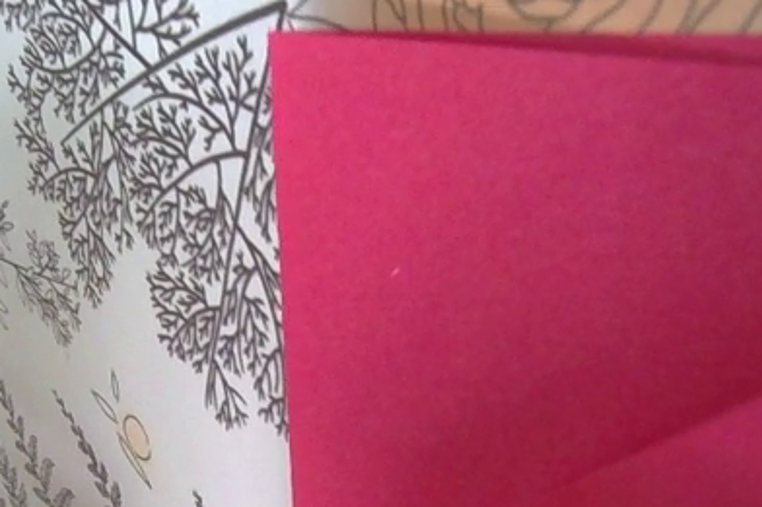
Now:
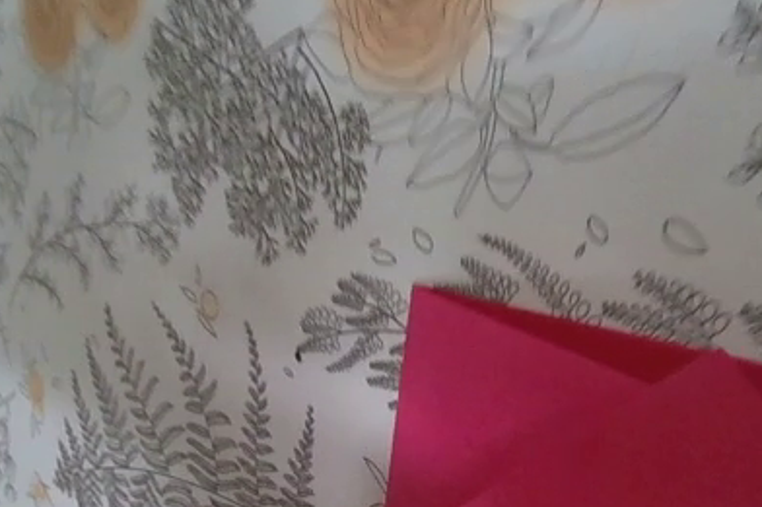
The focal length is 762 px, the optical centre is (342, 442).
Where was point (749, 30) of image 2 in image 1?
out of view
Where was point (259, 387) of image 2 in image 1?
out of view
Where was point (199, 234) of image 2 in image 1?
[109, 323]
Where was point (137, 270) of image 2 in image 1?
[26, 335]
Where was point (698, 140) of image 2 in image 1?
out of view
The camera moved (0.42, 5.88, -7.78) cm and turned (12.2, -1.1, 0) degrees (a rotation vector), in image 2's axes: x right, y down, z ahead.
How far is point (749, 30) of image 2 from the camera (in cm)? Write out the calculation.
Match in image 1: out of view, so can't triangulate
Depth by eye ≈ 9.5 cm
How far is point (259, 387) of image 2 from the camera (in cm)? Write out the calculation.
Match in image 1: out of view, so can't triangulate
Depth by eye ≈ 18.4 cm
